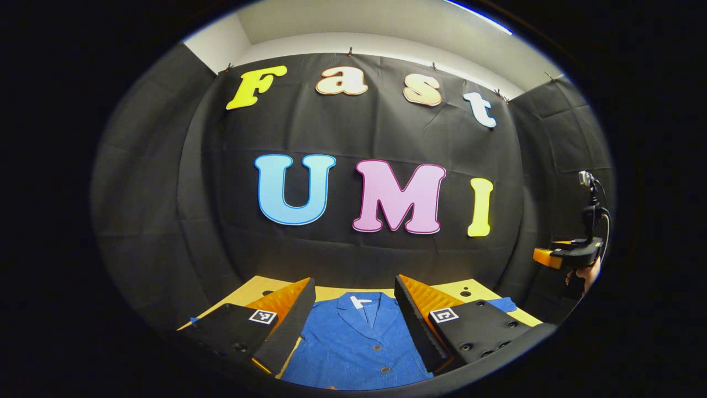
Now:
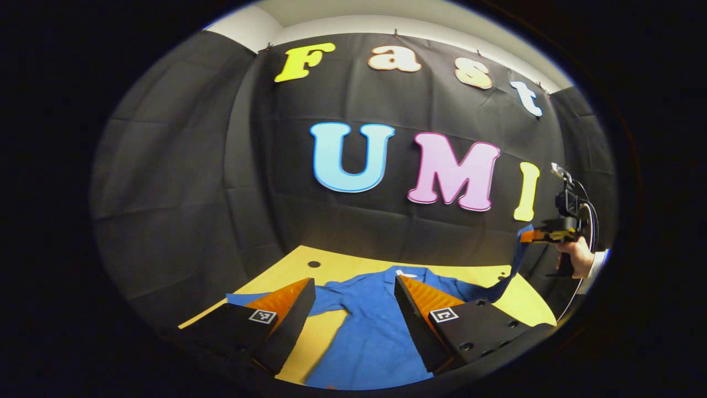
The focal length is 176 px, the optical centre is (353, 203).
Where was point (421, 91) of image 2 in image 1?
[365, 115]
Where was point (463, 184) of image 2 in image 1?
[408, 209]
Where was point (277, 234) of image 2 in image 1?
[232, 264]
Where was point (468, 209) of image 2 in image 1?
[416, 233]
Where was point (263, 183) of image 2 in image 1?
[215, 214]
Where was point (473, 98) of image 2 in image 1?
[420, 117]
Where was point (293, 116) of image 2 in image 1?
[239, 147]
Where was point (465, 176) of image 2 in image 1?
[410, 201]
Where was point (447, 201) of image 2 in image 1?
[393, 227]
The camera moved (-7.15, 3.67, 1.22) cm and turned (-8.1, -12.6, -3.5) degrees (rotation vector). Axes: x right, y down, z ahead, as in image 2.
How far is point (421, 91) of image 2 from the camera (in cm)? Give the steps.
Match in image 1: (365, 115)
Lens distortion: too large to triangulate
Depth by eye ≈ 55.6 cm
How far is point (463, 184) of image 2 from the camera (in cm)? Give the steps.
Match in image 1: (408, 209)
Lens distortion: too large to triangulate
Depth by eye ≈ 59.9 cm
